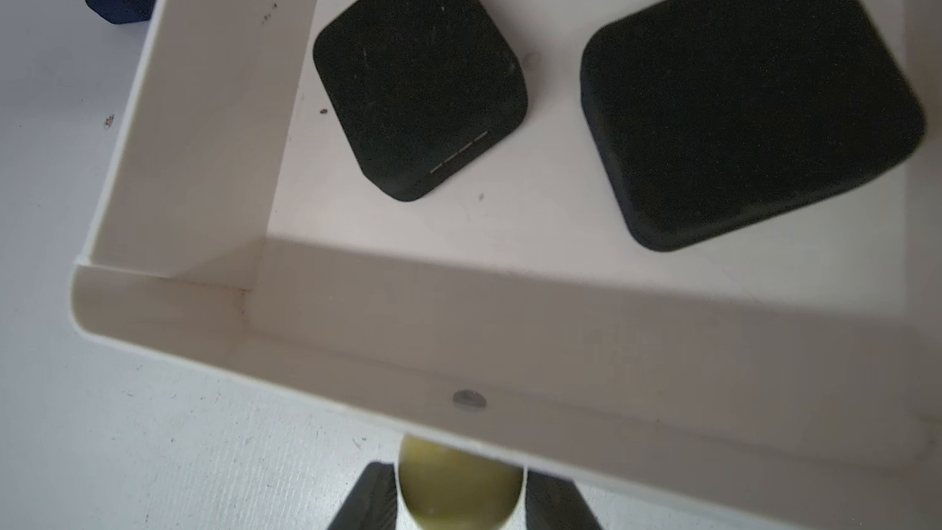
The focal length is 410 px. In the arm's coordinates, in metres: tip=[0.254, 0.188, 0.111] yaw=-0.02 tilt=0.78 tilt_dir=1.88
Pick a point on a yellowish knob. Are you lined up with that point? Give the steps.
Yellowish knob: pixel (457, 511)
Where the gripper would land if it went straight down: (457, 477)
Gap right in the image ≈ 0.003 m
Gap up in the image ≈ -0.003 m
Image right, in the arm's axes = (cos(yaw), sin(yaw)) = (cos(-0.02), sin(-0.02)) = (1.000, -0.020)
Image up, in the arm's axes = (-sin(yaw), cos(yaw)) = (0.020, 1.000)
Move = gap right × image right + gap up × image up = 0.003 × (1.000, -0.020) + (-0.003) × (0.020, 1.000) = (0.003, -0.003) m
Target = tip + move = (0.254, 0.188) + (0.003, -0.003) = (0.257, 0.185) m
Length of the move = √(0.003² + (-0.003)²) = 0.004 m
Lined up (within 0.02 m)? 0.004 < 0.02, so yes
